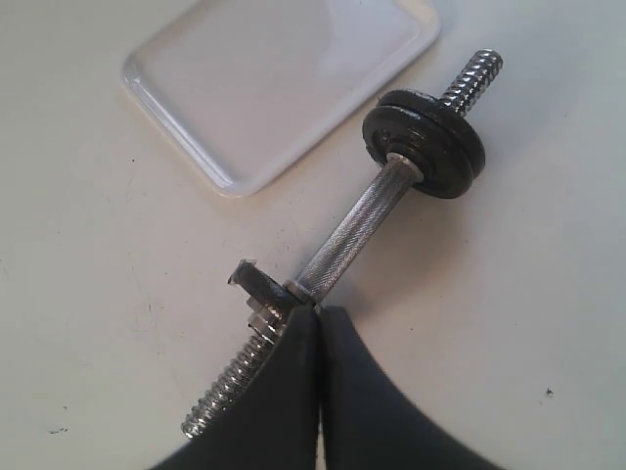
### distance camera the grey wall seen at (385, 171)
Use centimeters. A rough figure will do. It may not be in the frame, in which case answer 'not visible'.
not visible

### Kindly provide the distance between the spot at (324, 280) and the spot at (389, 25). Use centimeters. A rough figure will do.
27 centimeters

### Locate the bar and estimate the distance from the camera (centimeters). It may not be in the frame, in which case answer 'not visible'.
(351, 234), 33 centimeters

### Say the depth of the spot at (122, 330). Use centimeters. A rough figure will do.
38 centimeters

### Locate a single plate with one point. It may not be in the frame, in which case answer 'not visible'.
(256, 284)

